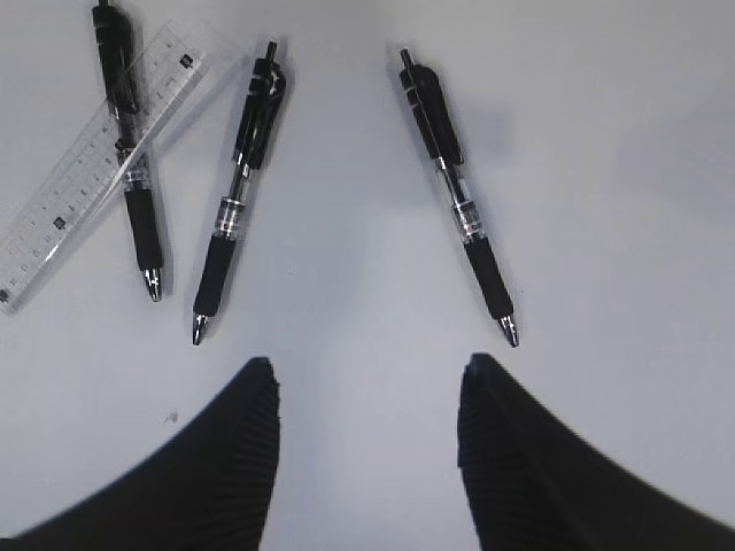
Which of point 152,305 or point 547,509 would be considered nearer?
point 547,509

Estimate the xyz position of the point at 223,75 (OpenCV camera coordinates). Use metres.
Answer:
(-0.070, -0.085, 0.269)

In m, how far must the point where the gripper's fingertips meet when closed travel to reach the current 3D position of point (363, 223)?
0.16

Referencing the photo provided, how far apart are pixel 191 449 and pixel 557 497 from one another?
0.05 metres

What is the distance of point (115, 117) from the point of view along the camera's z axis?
0.27m

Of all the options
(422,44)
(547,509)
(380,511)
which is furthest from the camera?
(380,511)

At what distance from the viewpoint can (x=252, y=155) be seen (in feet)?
0.86

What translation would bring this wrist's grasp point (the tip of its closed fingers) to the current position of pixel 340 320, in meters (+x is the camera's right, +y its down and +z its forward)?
(-0.013, 0.008, 0.157)

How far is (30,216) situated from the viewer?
0.908 feet

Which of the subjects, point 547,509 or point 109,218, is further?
point 109,218

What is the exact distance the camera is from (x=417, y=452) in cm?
28.2

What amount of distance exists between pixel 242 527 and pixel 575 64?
0.24 meters

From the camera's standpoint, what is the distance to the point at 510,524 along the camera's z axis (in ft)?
0.28

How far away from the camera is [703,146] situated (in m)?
0.26

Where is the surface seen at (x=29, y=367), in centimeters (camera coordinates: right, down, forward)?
(-17.2, 5.8, 28.8)

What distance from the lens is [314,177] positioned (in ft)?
0.89

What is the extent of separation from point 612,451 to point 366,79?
216 mm

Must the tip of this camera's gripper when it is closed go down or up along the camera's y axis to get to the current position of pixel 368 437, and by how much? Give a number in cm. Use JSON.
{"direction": "down", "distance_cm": 6.7}

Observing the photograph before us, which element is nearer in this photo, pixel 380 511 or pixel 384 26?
pixel 384 26

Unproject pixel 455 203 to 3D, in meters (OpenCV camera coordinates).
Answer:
(0.040, -0.023, 0.263)

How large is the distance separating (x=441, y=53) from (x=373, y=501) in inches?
8.71

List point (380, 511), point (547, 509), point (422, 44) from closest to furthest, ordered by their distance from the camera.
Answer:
point (547, 509) → point (422, 44) → point (380, 511)

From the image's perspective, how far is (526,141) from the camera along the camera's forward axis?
0.27 meters

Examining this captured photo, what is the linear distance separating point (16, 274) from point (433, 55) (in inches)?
9.04

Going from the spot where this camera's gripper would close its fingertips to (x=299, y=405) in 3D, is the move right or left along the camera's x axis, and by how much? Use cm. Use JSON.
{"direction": "left", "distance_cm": 3.4}

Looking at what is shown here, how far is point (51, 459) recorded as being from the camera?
0.29 meters
